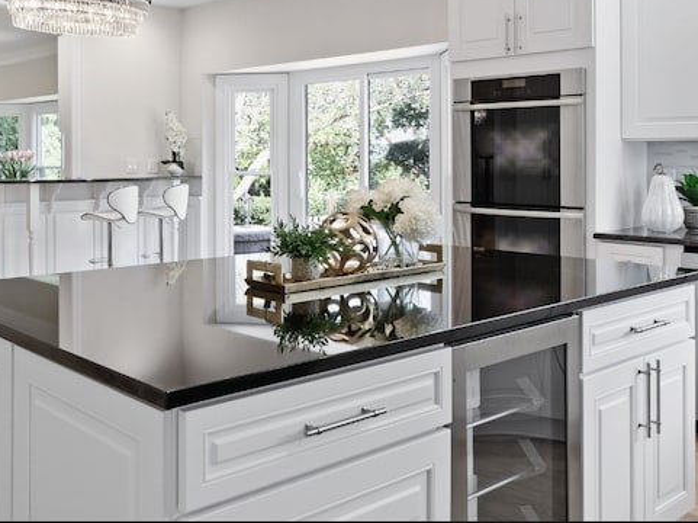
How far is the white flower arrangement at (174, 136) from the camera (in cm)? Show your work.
Endpoints: (174, 113), (175, 154)
Real span: about 36.9 cm
Apparent span = sqrt((175 - 174)^2 + (154 - 113)^2) = 41 px
Focal length: about 800 px
Depth = focal length * real span / apparent span = 800 * 36.9 / 41 = 720.0 cm
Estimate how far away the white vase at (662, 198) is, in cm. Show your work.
Endpoints: (662, 165), (662, 233)
Real span: about 33.3 cm
Apparent span = 233 - 165 = 68 px
Depth = focal length * real span / apparent span = 800 * 33.3 / 68 = 391.8 cm
